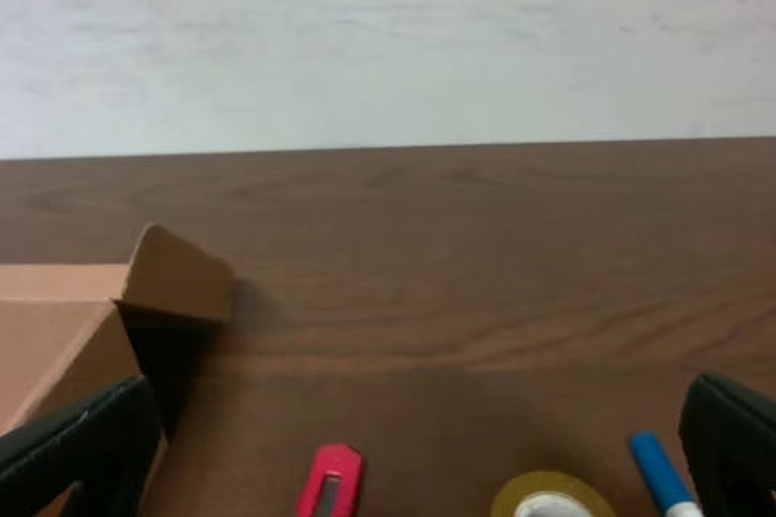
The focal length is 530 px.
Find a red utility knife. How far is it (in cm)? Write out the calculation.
Pixel: (332, 490)
Endpoints: (310, 478), (358, 487)
Size in the image = √((358 - 310)² + (487 - 478)²) = 49 px
Actual size ≈ 2.4 cm
Depth = focal length · actual size / size in the image = 530 · 2.4 / 49 = 26.0 cm
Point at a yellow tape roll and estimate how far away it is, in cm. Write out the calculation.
Pixel: (544, 493)
Endpoints: (498, 493), (598, 493)
Size in the image = 598 - 498 = 100 px
Actual size ≈ 4.5 cm
Depth = focal length · actual size / size in the image = 530 · 4.5 / 100 = 23.9 cm
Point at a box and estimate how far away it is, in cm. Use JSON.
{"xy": [12, 338], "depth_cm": 24.3}
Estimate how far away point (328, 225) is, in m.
0.467
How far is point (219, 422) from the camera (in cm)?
29.1
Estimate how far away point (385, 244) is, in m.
0.439
